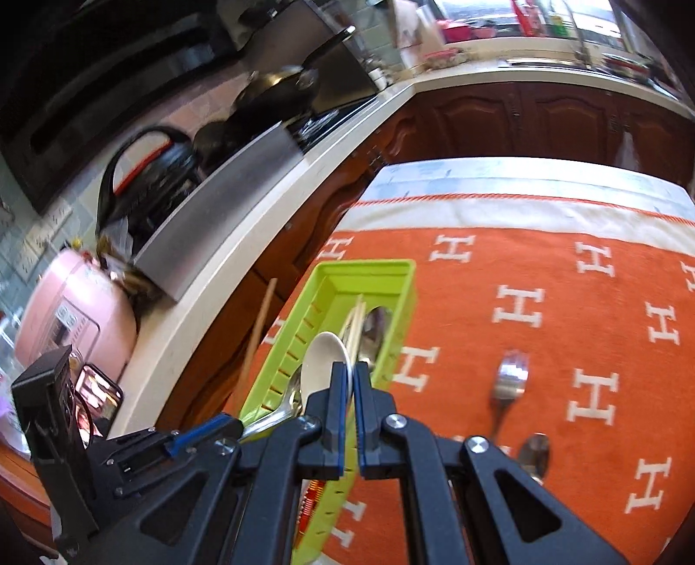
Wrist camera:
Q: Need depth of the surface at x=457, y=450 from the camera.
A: 68 millimetres
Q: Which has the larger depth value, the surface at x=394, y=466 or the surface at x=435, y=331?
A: the surface at x=435, y=331
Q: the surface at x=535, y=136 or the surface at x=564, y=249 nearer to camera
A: the surface at x=564, y=249
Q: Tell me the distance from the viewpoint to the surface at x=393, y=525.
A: 148 millimetres
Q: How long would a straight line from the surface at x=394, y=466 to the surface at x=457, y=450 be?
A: 21 millimetres
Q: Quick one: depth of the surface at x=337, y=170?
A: 481 millimetres
